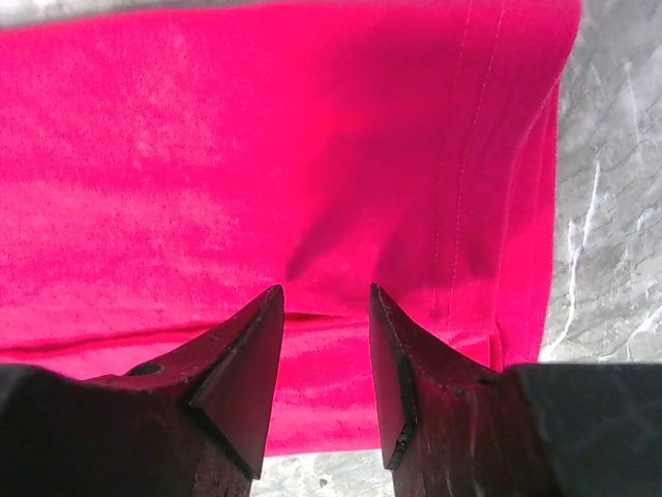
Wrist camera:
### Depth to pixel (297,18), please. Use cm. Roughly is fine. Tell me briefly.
The range from the camera to pixel (297,18) is 10 cm.

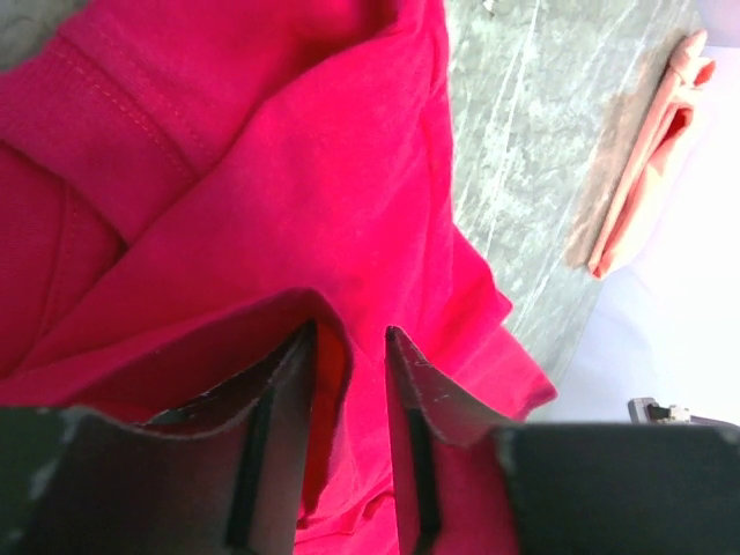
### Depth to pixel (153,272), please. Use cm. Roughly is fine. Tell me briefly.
The range from the camera to pixel (153,272) is 11 cm.

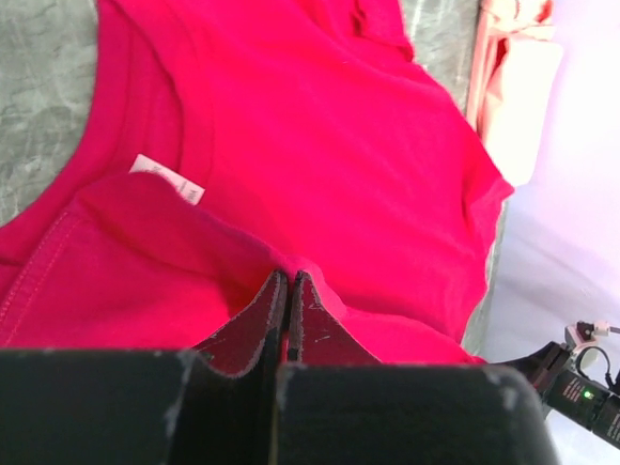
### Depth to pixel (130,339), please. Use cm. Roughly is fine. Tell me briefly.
The range from the camera to pixel (130,339) is 24 cm.

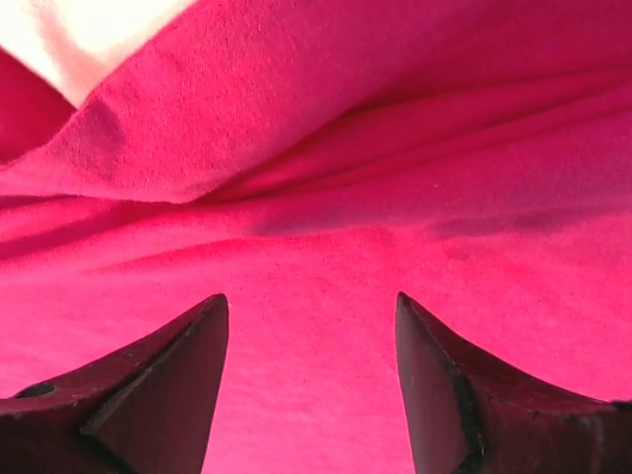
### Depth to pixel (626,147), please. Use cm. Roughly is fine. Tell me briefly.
The range from the camera to pixel (626,147) is 10 cm.

